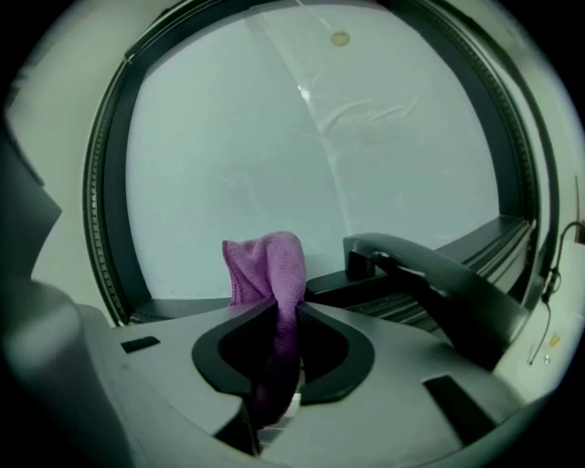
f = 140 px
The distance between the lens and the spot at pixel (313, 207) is 154 millimetres.
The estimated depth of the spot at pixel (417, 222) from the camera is 143 millimetres.
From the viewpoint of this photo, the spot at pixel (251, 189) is 157 millimetres away.
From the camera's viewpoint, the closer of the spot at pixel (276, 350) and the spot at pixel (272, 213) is the spot at pixel (276, 350).
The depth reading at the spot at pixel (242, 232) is 165 millimetres.
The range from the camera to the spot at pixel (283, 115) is 141 millimetres.
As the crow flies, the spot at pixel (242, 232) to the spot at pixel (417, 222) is 224 millimetres.
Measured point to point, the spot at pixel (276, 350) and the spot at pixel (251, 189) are 169 millimetres apart.
